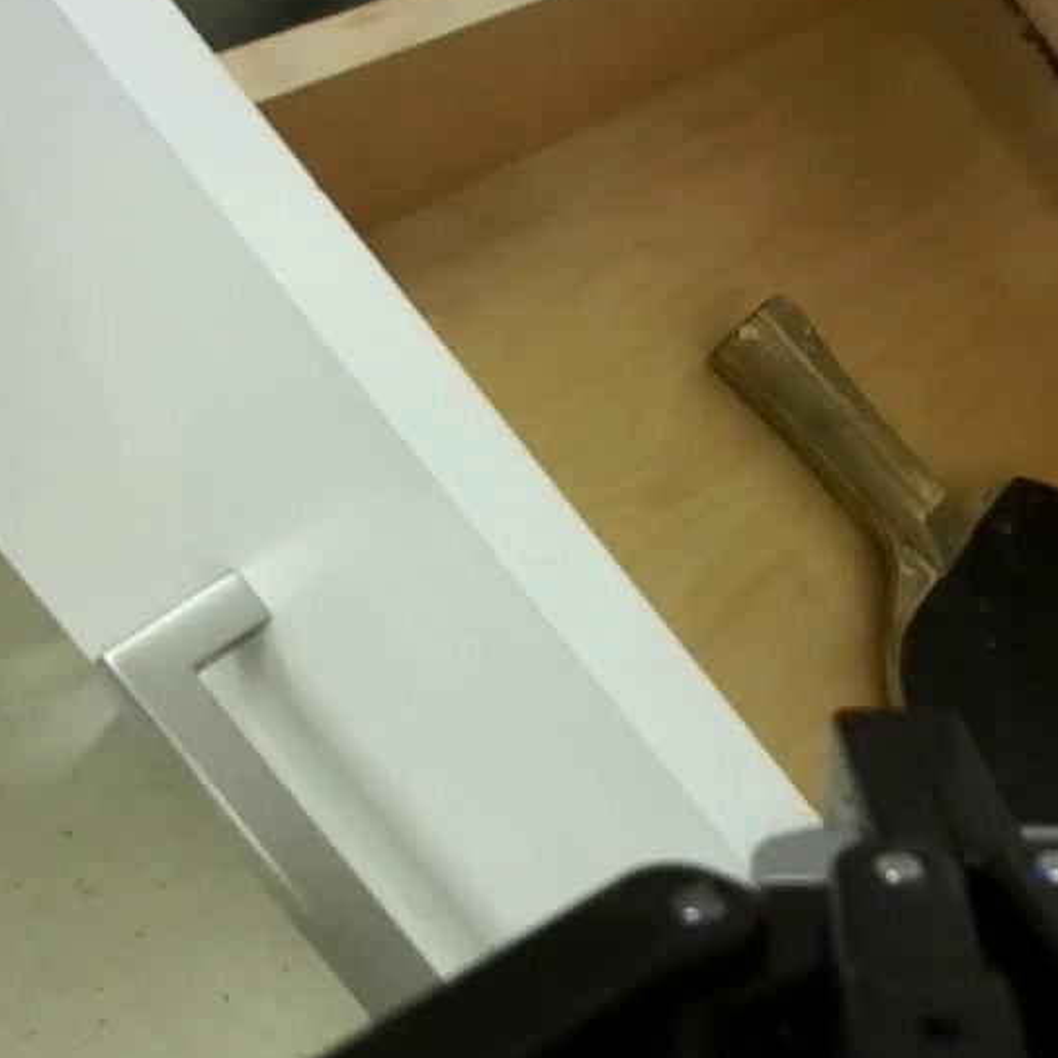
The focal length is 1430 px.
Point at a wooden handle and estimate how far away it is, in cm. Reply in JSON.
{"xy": [781, 366], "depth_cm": 44.3}
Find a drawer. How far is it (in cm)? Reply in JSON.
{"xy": [294, 294], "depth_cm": 22.9}
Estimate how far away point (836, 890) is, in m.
0.125
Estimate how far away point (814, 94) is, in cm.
53.2
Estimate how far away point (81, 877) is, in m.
0.976
